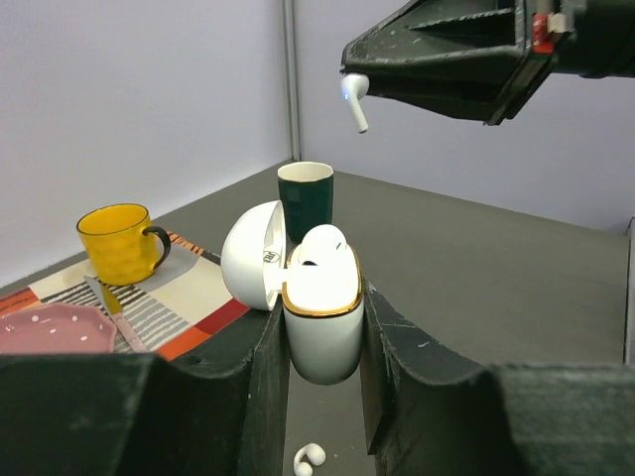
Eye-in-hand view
Operator: Operator question: is the small white earbud at pixel (x=355, y=84) on the right of the gripper? Format: JSON
Robot: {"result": true}
Operator: Straight-line distance, gripper fingertips to the small white charging case at pixel (x=320, y=283), in inches? Format: JSON
Robot: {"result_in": 1.7}
Operator: Give me the range from the camera to the small white earbud at pixel (x=355, y=84). (in inches) Format: JSON
Robot: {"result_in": 7.6}
